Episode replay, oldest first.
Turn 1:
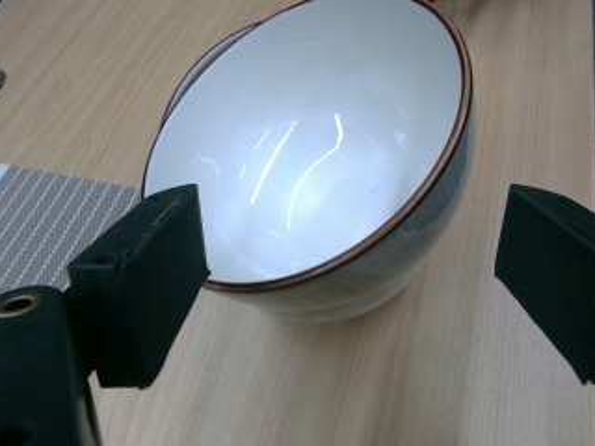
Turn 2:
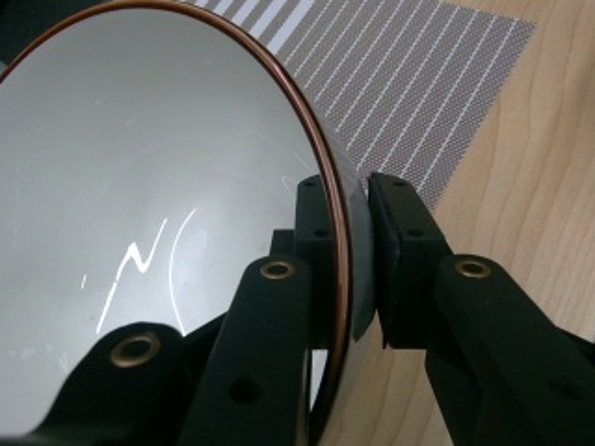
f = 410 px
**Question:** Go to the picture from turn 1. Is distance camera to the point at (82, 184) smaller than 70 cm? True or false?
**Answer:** true

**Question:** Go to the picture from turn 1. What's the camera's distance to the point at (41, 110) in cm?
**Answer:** 35.8 cm

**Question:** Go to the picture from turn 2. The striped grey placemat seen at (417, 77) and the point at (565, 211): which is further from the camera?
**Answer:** the striped grey placemat seen at (417, 77)

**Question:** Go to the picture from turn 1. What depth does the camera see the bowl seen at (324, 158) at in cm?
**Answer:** 19.7 cm

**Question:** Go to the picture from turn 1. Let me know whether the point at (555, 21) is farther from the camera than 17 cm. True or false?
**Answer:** true

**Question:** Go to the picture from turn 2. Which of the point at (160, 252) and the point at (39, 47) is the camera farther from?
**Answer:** the point at (160, 252)

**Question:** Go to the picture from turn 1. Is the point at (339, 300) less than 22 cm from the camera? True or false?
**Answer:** true

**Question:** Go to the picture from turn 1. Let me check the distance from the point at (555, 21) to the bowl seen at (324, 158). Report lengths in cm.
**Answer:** 21.6 cm

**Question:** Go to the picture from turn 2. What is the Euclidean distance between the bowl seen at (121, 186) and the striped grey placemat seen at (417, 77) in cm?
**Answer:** 18.5 cm

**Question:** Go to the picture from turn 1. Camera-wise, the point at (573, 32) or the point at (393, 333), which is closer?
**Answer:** the point at (393, 333)

